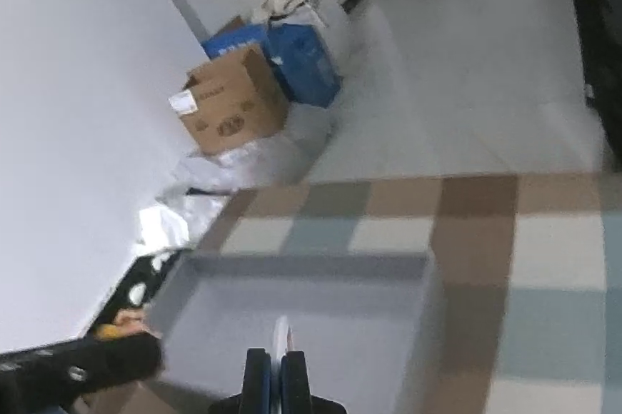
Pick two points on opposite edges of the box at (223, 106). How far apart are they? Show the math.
Real size ≈ 29.0 cm
Edges: (185, 126), (276, 80)
Size in the image = √((276 − 185)² + (126 − 80)²) = 102 px
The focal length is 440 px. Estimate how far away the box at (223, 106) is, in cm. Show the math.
Distance = focal length × real size / size in the image = 440 × 29.0 / 102 = 125.1 cm
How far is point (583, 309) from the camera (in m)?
0.20
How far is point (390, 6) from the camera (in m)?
1.93
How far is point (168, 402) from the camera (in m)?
0.28
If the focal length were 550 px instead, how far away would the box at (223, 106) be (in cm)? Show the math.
Distance = focal length × real size / size in the image = 550 × 29.0 / 102 = 156.4 cm
